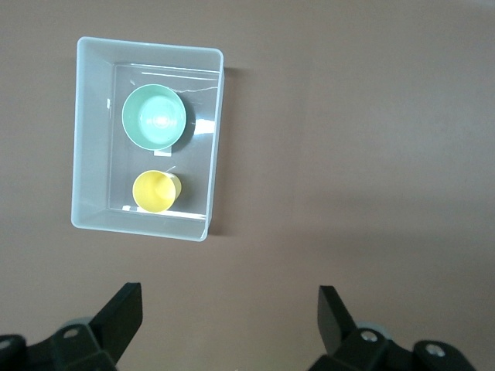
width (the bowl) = 121 millimetres
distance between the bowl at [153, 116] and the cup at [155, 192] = 153 millimetres
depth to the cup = 574 millimetres
